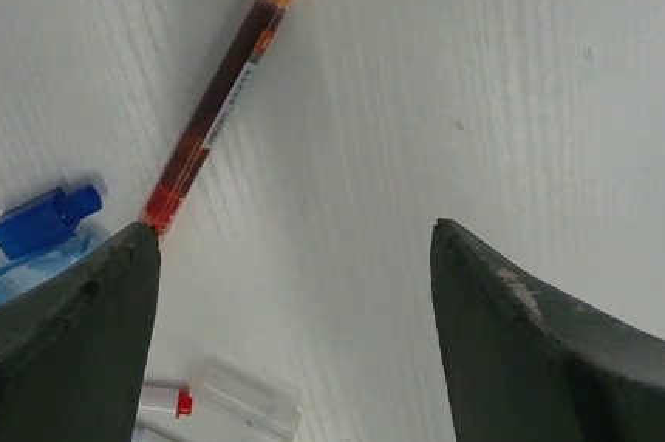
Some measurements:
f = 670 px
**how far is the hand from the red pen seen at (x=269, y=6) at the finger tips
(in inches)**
2.7

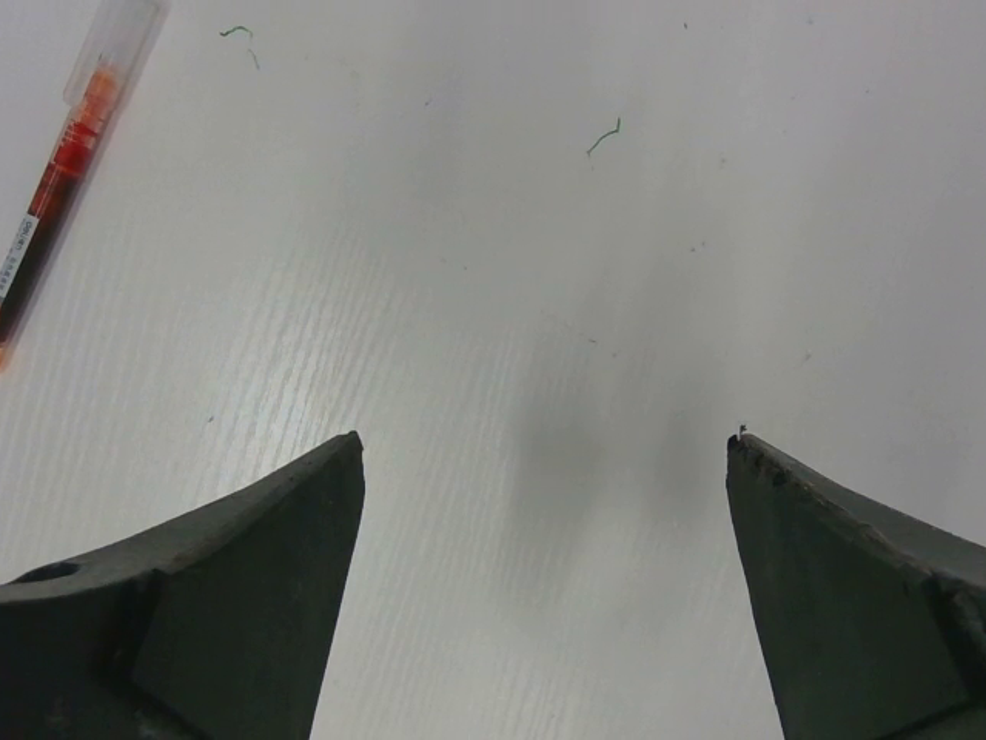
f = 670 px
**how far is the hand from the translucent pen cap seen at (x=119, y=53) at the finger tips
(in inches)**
8.4

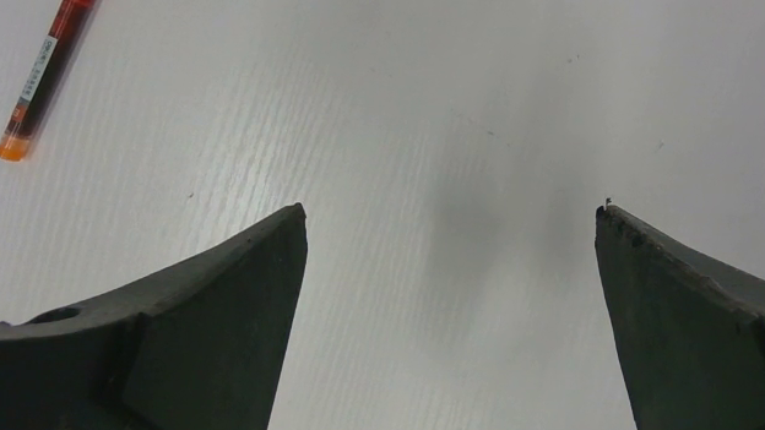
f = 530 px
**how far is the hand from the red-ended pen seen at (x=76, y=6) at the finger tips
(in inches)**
7.9

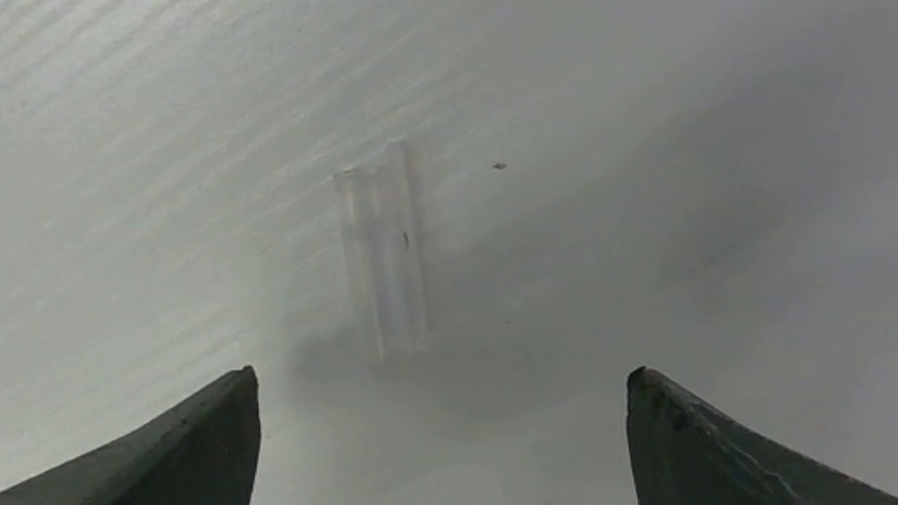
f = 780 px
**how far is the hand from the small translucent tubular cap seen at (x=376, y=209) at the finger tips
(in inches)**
1.5

